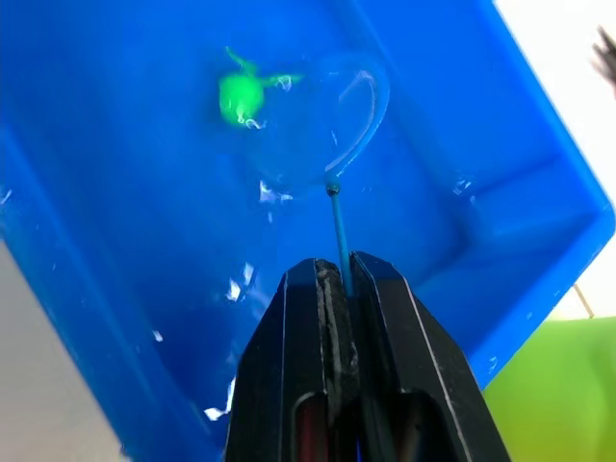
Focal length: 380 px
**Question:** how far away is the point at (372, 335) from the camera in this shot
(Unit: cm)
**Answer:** about 6.6cm

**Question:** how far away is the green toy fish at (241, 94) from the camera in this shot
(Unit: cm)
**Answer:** about 15.8cm

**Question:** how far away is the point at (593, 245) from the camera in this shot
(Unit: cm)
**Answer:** about 16.2cm

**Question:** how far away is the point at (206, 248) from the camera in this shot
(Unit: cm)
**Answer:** about 15.3cm

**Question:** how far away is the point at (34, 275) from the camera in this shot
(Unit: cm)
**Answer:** about 7.6cm

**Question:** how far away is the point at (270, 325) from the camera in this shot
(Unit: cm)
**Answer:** about 6.5cm

